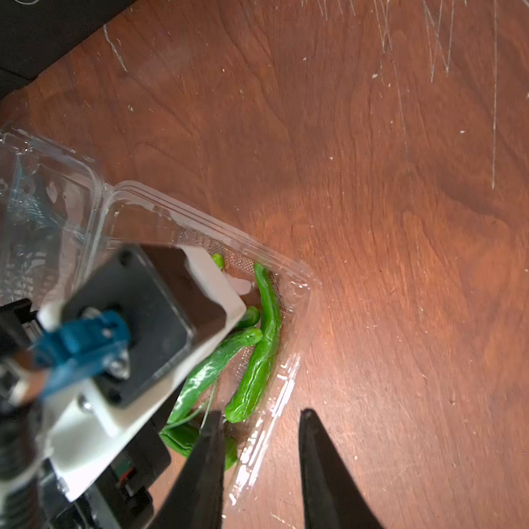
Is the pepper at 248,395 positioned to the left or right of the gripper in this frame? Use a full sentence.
With the gripper as reference, the pepper at 248,395 sits to the left.
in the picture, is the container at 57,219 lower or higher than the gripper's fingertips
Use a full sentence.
In the picture, the container at 57,219 appears higher than the gripper's fingertips.
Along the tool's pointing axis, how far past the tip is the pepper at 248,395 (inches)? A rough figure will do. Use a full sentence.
The along-axis distance from the fingertips to the pepper at 248,395 works out to 3 in.
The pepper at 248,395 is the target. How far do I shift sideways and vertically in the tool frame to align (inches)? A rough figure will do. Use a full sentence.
In gripper coordinates, pointing the fingers straight at the pepper at 248,395 calls for a shift of 1 in left and 3 in down.
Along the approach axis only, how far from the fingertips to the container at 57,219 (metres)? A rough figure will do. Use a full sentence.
Looking down the gripper's axis, the fingertips are behind the container at 57,219 by 0.17 m.
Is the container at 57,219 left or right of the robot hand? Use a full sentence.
To grasp the container at 57,219, the jaws have to slide left.
